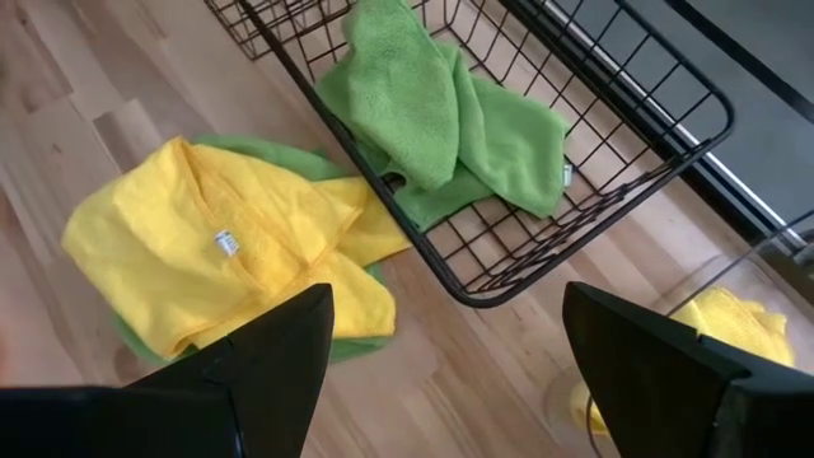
For the yellow towel at (731, 317) to end up at the green towel at (444, 115), does it shift right or left? Answer in JSON.
Answer: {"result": "left"}
Relative to the photo, should the green towel at (444, 115) be pushed down or up so it arrives at the yellow towel at (731, 317)? Answer in JSON.
Answer: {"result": "down"}
